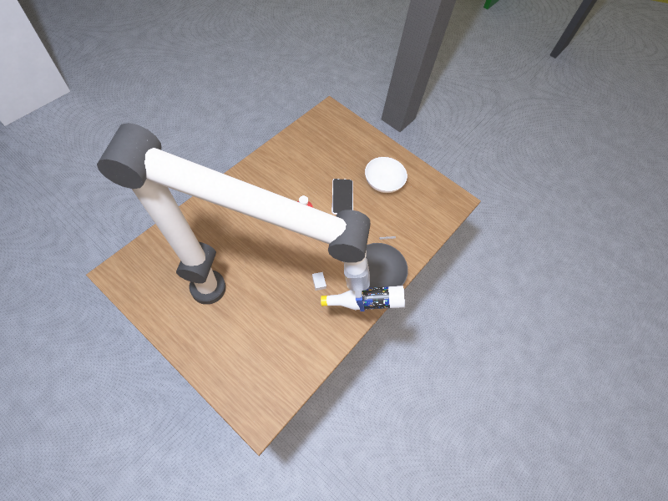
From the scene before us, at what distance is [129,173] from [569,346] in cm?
204.4

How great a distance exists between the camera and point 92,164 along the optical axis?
7.408ft

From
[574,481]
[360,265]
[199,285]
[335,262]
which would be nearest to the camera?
[360,265]

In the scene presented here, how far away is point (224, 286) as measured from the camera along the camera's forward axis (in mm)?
1309

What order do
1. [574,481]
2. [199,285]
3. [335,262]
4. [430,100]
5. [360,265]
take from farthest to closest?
[430,100], [574,481], [335,262], [199,285], [360,265]

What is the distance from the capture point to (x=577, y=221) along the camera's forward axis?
2360 mm

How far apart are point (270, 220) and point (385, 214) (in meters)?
0.74

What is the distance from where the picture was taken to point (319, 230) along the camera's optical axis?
0.89 metres

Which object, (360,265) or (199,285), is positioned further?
(199,285)

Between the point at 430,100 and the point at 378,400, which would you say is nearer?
the point at 378,400

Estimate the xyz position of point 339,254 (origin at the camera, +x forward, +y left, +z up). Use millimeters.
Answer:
(928, -12, -8)

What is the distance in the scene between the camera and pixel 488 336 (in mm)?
1989

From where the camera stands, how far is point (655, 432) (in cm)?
184.5

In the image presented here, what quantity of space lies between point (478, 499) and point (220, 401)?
45.90 inches

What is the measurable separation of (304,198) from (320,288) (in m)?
0.30

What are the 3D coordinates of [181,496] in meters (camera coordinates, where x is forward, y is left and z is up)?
(1.581, 0.578, -0.933)

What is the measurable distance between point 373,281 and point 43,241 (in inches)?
65.86

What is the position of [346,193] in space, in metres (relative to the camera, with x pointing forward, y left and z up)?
(1.549, -0.048, 0.213)

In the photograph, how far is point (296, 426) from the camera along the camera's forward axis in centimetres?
173.1

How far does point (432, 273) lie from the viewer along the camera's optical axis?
2123mm

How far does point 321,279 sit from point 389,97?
1.50 m

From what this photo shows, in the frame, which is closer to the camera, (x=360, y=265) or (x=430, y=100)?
(x=360, y=265)

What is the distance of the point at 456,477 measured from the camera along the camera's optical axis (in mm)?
1693
